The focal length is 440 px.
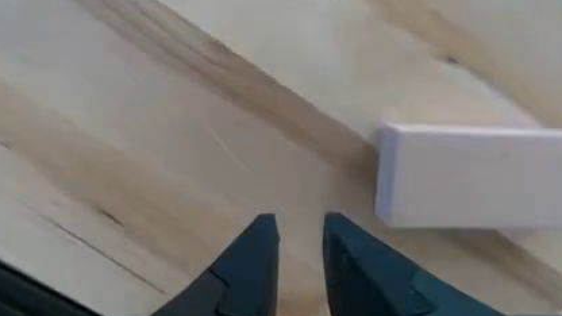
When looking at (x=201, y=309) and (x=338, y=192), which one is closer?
(x=201, y=309)

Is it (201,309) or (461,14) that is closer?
(201,309)

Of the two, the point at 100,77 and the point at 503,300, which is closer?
the point at 100,77

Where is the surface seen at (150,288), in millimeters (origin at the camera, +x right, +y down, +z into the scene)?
(-45, 45, 151)

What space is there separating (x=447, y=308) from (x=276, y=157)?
0.091 metres

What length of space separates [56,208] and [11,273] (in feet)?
0.095

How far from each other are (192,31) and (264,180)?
53 mm

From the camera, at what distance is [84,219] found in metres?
0.143

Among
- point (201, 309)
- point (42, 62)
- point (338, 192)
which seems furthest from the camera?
point (338, 192)

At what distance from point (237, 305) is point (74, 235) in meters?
0.103

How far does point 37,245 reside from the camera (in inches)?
5.65

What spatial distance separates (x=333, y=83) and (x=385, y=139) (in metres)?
0.026

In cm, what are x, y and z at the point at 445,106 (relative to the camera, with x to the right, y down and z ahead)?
(5.5, -1.8, 15.0)

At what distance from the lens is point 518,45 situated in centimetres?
14.9

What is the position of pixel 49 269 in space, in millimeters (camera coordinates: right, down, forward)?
(-79, 38, 146)

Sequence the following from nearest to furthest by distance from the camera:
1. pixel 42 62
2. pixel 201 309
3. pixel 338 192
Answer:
pixel 201 309
pixel 42 62
pixel 338 192

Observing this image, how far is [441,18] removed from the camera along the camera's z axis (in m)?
0.144

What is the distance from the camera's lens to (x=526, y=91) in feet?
0.501

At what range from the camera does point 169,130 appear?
0.141 m

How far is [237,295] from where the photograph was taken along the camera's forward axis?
6.6 cm

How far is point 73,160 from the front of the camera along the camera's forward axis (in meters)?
0.139

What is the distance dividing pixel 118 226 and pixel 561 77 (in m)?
0.159

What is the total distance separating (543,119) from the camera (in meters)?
0.156
